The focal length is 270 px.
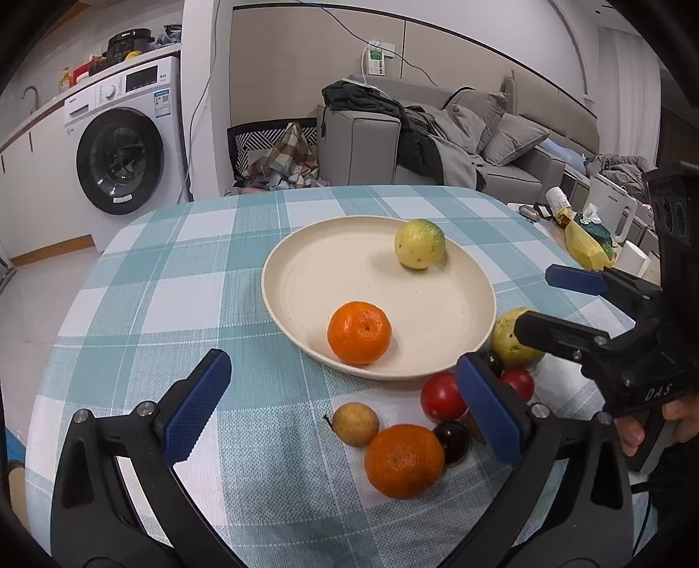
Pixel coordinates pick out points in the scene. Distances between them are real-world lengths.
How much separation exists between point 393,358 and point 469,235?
9.35 inches

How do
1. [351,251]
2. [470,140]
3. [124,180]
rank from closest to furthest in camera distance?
[351,251] → [124,180] → [470,140]

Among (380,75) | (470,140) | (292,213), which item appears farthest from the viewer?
(380,75)

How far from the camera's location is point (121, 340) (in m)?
0.167

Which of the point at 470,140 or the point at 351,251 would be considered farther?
the point at 470,140

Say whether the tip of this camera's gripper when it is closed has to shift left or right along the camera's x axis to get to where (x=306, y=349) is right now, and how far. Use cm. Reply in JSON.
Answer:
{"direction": "left", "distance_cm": 2.1}

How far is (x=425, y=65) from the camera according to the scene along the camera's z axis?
1.253 m

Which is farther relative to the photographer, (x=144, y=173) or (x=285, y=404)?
(x=144, y=173)

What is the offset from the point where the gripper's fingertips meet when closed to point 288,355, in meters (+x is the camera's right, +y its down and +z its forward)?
(-0.037, 0.023, 0.051)

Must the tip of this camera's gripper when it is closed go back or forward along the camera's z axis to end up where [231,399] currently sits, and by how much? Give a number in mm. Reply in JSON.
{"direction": "forward", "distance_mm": 19}

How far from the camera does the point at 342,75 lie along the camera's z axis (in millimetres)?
1238

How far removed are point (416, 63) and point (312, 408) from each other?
183.0cm

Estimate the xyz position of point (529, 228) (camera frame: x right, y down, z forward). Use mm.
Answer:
(327, -79, 380)

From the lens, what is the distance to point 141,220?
0.331 m

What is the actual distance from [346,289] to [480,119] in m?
1.351

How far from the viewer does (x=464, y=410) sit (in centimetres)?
13.1

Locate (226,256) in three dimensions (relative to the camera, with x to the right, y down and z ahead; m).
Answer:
(-0.123, -0.018, 0.268)

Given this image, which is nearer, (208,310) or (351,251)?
(208,310)

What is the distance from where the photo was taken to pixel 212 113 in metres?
0.853

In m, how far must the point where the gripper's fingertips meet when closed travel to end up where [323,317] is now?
0.077

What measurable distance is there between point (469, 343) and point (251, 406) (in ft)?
0.514

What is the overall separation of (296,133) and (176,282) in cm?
136.5

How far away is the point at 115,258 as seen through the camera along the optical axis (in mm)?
254

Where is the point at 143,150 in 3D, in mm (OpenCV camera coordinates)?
(-795, -493, 778)

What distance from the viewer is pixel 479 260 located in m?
0.289

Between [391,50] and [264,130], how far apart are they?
0.912m

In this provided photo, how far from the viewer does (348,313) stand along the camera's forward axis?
0.164 meters
